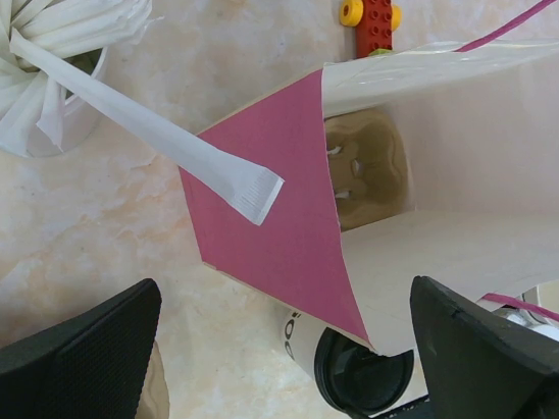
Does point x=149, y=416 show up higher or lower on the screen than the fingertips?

Lower

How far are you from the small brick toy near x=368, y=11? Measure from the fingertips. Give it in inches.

Approximately 15.4 inches

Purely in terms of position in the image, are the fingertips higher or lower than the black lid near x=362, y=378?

Higher

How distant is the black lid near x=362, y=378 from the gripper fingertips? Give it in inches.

Approximately 8.9 inches

